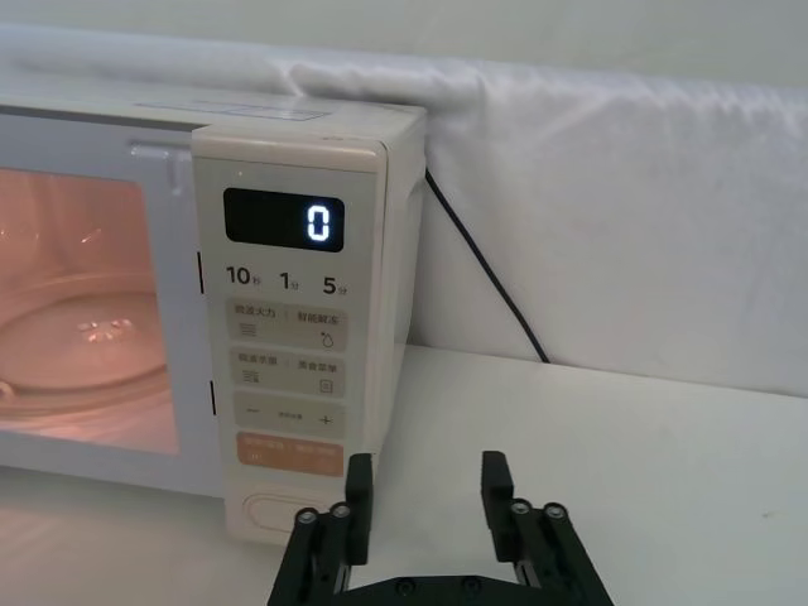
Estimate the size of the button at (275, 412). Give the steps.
Physical size ≈ 6.0 cm
Edges: (233, 407), (345, 422)
Size in the image = sqrt((345 - 233)^2 + (422 - 407)^2) = 113 px
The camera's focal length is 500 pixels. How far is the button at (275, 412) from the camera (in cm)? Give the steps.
Depth = focal length * physical size / size in the image = 500 * 6.0 / 113 = 26.5 cm
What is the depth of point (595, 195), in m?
0.476
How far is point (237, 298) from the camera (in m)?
0.236
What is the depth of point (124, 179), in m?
0.217
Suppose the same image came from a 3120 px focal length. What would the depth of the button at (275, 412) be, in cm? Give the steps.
Depth = focal length * physical size / size in the image = 3120 * 6.0 / 113 = 165.7 cm
